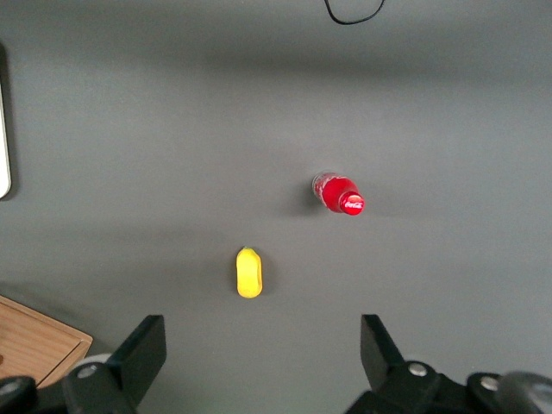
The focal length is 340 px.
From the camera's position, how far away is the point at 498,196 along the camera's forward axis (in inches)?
24.37

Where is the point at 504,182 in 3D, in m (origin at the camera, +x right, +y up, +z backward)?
(0.397, 0.039, -0.614)

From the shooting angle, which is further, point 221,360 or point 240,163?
point 221,360

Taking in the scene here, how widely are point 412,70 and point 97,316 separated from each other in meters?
0.697

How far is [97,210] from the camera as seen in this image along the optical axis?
0.586 m

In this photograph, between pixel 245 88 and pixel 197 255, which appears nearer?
pixel 245 88

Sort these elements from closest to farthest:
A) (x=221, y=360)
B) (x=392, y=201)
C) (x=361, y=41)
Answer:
(x=361, y=41) → (x=392, y=201) → (x=221, y=360)

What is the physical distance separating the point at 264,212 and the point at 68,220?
1.094ft

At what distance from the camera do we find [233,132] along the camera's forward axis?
0.574 meters

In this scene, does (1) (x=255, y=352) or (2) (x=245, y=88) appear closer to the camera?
(2) (x=245, y=88)

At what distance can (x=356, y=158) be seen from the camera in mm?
591

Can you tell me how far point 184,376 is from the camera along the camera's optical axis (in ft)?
2.153

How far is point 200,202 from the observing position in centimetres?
59.1

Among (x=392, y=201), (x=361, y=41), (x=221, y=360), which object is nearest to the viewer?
(x=361, y=41)

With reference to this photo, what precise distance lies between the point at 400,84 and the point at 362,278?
346 millimetres

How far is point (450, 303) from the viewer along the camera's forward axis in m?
0.657

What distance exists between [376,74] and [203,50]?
28.3 cm

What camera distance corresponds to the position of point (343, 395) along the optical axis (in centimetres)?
69.5

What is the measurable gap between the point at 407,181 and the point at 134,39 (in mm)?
506

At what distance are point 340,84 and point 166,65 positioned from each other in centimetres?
28.2

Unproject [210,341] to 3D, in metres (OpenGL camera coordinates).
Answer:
(-0.134, -0.257, -0.644)

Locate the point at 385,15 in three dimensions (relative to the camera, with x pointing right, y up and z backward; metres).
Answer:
(0.168, 0.304, -0.554)

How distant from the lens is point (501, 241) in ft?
2.090
